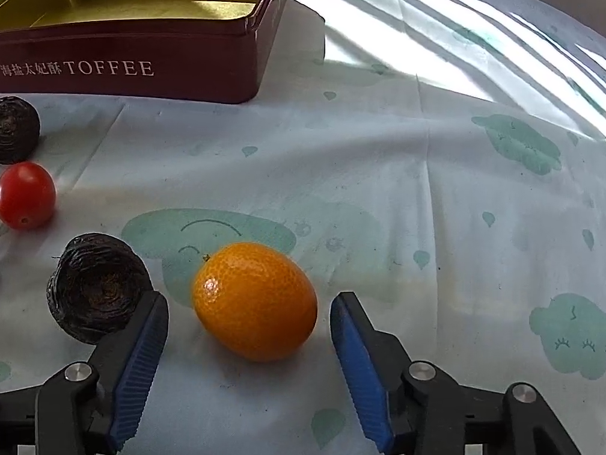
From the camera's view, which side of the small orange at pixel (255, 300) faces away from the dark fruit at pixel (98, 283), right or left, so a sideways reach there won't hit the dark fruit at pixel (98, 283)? Right.
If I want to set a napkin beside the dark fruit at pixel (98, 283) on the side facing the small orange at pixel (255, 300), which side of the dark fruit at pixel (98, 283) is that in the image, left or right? Right.
